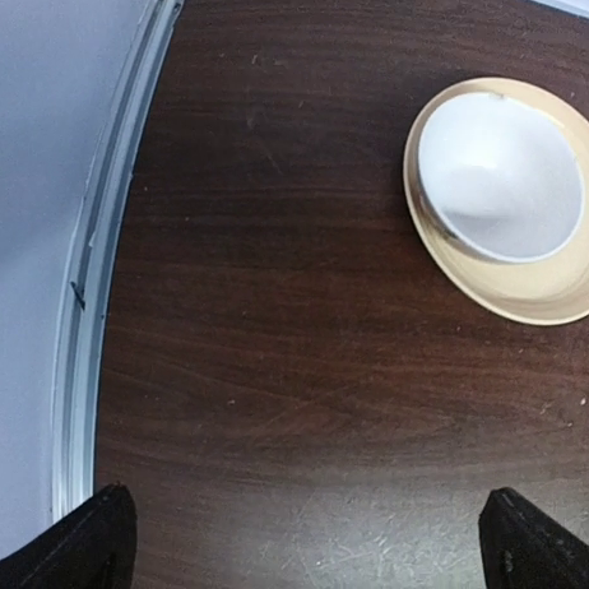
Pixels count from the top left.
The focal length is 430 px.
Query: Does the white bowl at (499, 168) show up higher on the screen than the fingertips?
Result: Yes.
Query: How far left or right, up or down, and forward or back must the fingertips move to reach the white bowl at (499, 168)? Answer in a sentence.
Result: The move is 5 inches to the right, 2 inches up and 9 inches forward.
